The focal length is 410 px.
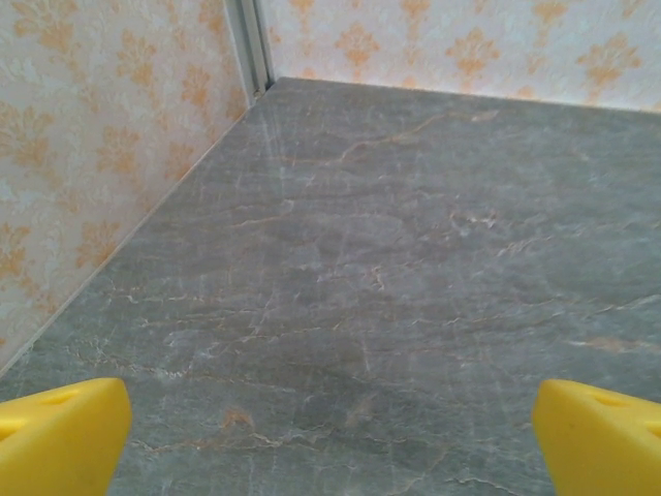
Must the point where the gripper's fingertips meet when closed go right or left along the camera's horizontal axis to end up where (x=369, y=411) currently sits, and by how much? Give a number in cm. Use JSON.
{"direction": "right", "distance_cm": 2.5}

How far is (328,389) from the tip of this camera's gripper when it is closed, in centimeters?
16.9

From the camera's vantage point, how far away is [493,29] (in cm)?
45.2

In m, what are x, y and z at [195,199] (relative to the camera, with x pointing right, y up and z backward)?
(-0.126, 0.047, -0.393)

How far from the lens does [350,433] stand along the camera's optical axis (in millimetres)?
235

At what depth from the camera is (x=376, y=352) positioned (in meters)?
0.268

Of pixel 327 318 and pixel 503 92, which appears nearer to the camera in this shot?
pixel 327 318

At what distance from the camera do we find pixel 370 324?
0.283m

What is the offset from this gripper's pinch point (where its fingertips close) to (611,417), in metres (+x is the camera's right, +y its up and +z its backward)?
(0.050, 0.005, 0.022)

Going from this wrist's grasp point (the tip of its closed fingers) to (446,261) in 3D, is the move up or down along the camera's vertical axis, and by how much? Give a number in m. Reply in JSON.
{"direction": "up", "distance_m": 0.025}

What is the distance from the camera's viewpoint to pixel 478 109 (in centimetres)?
46.2

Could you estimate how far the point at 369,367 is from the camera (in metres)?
0.262

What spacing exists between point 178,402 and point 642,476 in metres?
0.248

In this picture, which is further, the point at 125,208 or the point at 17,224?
the point at 125,208

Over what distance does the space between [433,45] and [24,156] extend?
44.1cm

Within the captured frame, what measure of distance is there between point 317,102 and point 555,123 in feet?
0.884

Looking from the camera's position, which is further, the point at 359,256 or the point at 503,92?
the point at 503,92

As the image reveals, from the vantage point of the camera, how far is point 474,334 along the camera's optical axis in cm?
27.1

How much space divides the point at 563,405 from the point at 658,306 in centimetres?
25.9

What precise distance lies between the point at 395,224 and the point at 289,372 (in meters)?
0.155

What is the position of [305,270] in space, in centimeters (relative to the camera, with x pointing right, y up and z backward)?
(-1.6, -1.7, -32.1)

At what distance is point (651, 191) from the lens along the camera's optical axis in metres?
0.347

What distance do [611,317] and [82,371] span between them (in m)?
0.362

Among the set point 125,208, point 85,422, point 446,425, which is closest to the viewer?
point 85,422

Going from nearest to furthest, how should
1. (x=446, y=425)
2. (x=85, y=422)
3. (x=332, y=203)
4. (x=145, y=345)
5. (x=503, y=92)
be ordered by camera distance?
(x=85, y=422) → (x=446, y=425) → (x=145, y=345) → (x=332, y=203) → (x=503, y=92)

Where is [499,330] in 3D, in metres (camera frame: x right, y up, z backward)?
(0.117, -0.054, -0.271)

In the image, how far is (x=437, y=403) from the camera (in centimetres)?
24.2
